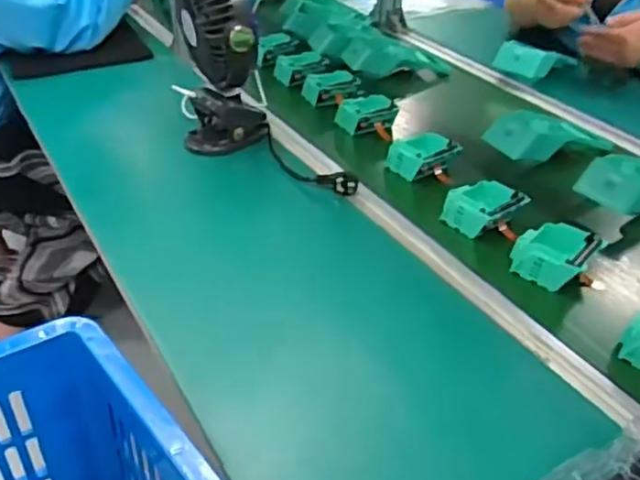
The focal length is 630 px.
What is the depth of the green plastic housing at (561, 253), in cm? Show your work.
Edge pixels: (512, 247), (600, 247)
True size ≈ 9.8 cm
Apparent size = 600 - 512 = 88 px
Depth = focal length * true size / apparent size = 630 * 9.8 / 88 = 70.2 cm
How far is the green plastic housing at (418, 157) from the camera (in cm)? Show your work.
Edge pixels: (385, 166), (460, 146)
True size ≈ 10.8 cm
Apparent size = sqrt((460 - 385)^2 + (166 - 146)^2) = 78 px
Depth = focal length * true size / apparent size = 630 * 10.8 / 78 = 87.2 cm
